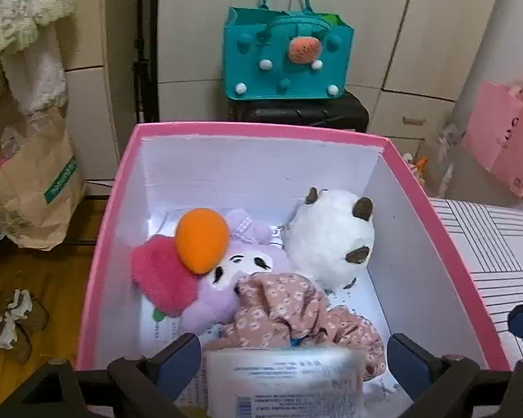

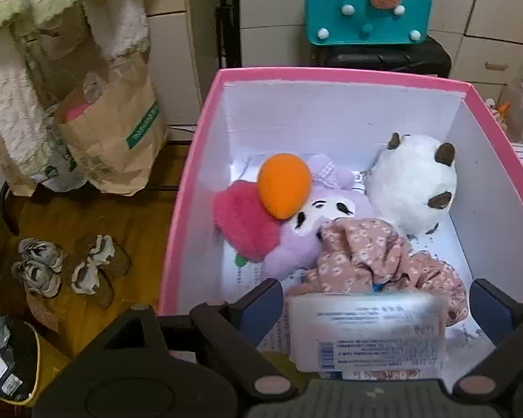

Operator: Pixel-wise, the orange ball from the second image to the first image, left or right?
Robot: left
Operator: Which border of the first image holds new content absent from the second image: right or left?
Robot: right
